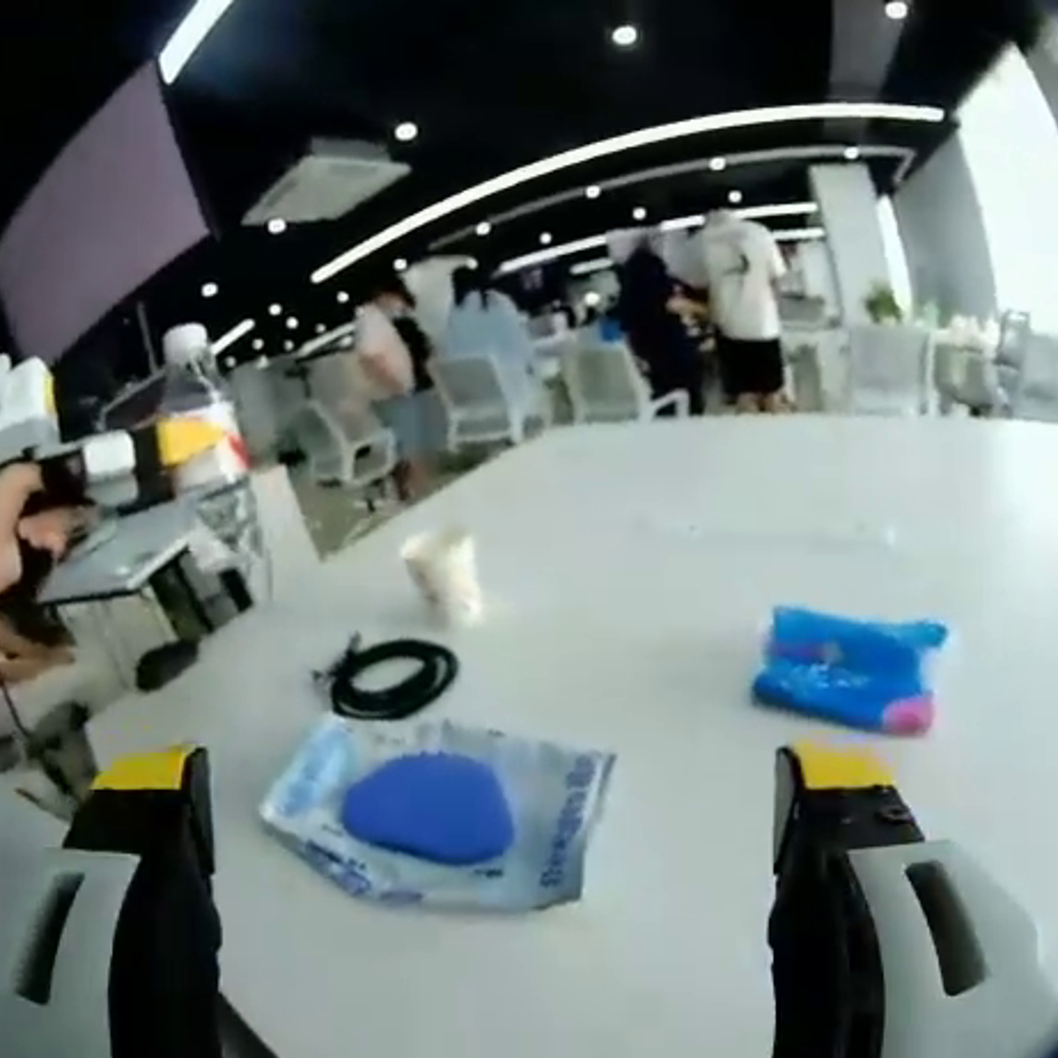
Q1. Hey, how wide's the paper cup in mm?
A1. 57

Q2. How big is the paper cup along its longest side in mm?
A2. 94

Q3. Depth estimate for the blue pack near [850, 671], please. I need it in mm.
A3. 244

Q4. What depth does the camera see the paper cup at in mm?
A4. 447

